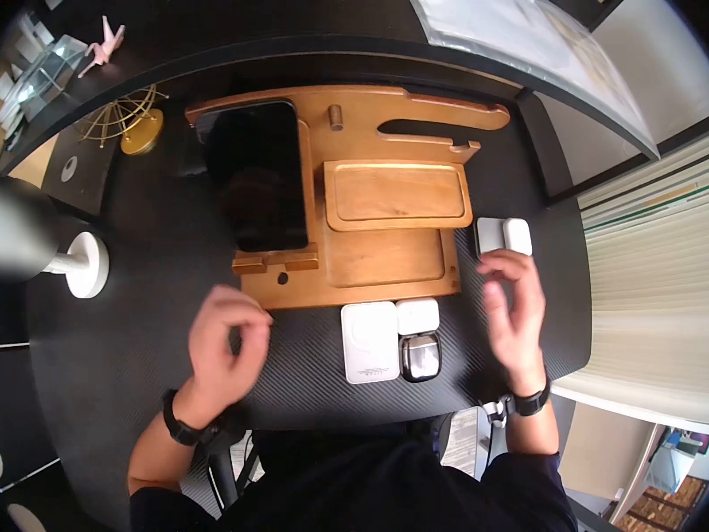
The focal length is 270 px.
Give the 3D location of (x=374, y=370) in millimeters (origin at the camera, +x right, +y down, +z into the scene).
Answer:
(24, 124, 307)

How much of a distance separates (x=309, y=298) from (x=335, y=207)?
0.112 meters

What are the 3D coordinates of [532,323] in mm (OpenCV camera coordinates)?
(180, 56, 227)

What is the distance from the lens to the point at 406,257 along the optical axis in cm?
33.1

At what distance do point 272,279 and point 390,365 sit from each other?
0.174 m

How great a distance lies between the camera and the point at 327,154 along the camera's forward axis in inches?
10.43

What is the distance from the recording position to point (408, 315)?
0.317 meters

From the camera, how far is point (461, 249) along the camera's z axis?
0.359m

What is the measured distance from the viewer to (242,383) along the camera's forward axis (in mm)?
210

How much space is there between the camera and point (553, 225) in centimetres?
38.1

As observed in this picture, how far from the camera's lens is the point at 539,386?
0.251m

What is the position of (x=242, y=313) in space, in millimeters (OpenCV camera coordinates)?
(-88, 37, 200)

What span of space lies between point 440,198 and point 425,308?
131 millimetres

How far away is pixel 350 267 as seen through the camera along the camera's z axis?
32.2 centimetres

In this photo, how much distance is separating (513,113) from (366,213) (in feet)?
1.263

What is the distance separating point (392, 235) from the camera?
33.1 cm

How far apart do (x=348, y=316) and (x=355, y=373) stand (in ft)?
0.231
